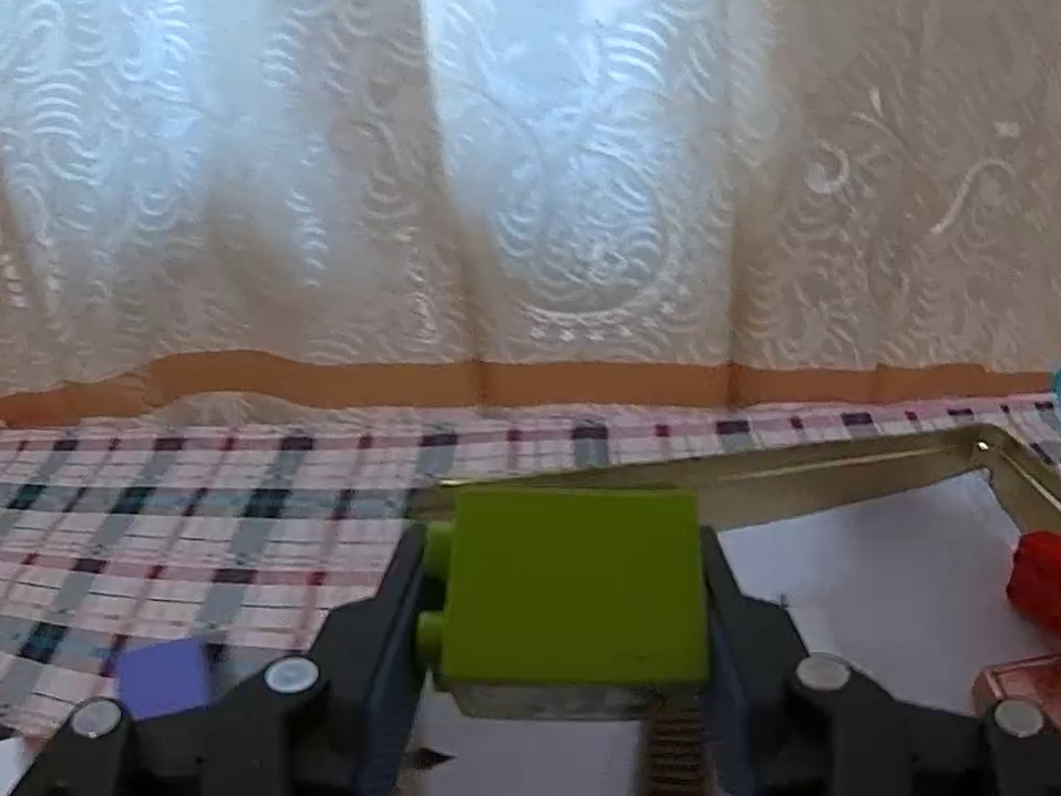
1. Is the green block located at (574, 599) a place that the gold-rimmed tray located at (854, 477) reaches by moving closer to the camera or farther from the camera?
closer
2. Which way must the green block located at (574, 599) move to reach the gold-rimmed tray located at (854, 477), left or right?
right
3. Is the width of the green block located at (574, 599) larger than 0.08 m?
no
